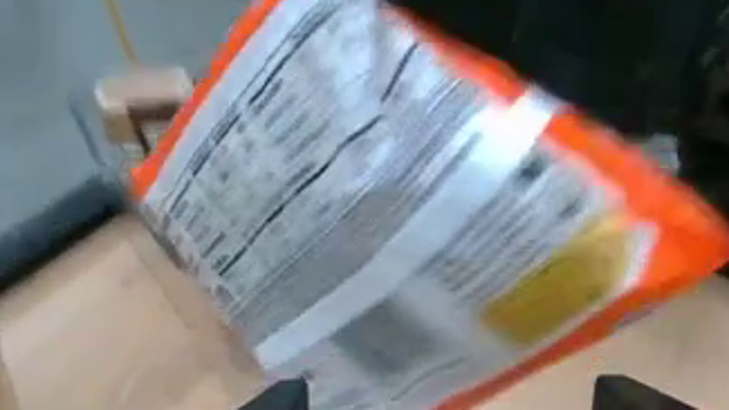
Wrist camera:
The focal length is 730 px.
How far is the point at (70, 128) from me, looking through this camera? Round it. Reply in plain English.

The range from the camera to the point at (70, 128) is 228 centimetres.

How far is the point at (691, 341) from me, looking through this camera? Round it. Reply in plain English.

The range from the camera to the point at (691, 341) is 44 centimetres.

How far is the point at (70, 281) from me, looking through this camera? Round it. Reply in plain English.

The range from the camera to the point at (70, 281) is 49 centimetres.

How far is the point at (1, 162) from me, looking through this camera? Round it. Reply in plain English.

The range from the camera to the point at (1, 162) is 215 centimetres.

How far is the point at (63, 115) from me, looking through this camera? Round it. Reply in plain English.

The range from the camera to the point at (63, 115) is 235 centimetres.

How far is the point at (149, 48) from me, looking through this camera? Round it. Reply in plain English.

The range from the camera to the point at (149, 48) is 270 centimetres.

